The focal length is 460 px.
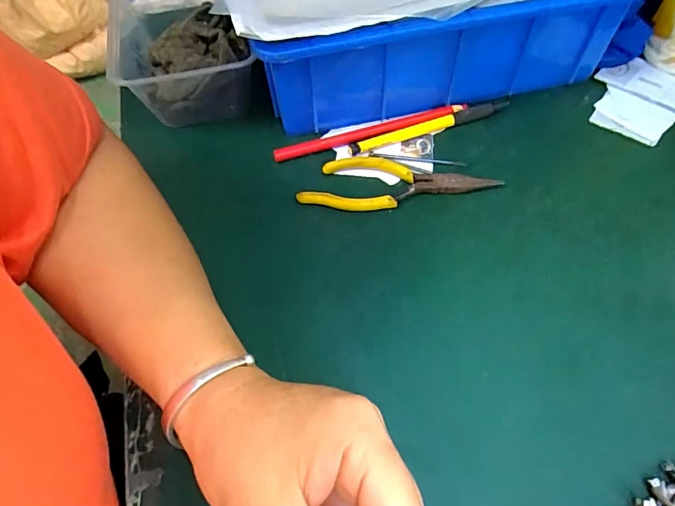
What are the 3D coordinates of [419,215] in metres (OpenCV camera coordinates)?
(0.058, -0.027, 0.323)

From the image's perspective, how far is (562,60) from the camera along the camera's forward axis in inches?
14.43

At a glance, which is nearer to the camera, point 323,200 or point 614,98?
point 323,200

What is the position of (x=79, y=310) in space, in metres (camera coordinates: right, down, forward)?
(-0.135, 0.030, 0.238)

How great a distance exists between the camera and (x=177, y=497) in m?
0.235

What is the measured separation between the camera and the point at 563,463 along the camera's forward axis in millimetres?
240

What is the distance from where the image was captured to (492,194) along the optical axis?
0.332 meters

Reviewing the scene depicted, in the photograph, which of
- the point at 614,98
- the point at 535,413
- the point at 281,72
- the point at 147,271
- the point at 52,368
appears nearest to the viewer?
the point at 52,368

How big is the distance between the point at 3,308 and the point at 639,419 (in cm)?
30.5

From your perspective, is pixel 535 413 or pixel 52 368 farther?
pixel 535 413

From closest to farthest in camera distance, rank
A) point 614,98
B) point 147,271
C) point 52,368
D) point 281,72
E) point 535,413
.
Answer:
point 52,368, point 147,271, point 535,413, point 281,72, point 614,98

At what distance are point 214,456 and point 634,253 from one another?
286 mm

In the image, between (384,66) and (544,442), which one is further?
(384,66)

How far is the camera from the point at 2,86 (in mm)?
179

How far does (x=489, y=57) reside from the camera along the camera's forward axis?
34.3cm

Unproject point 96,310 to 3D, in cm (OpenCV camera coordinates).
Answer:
(-12.2, 2.9, 23.2)

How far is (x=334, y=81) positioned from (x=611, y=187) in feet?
0.716

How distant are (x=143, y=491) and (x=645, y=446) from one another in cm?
26.2

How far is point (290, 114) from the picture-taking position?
14.50 inches

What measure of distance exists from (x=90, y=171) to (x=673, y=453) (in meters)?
0.345

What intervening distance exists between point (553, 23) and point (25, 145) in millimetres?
344

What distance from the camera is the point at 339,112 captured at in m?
0.360

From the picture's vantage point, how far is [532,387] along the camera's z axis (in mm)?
262
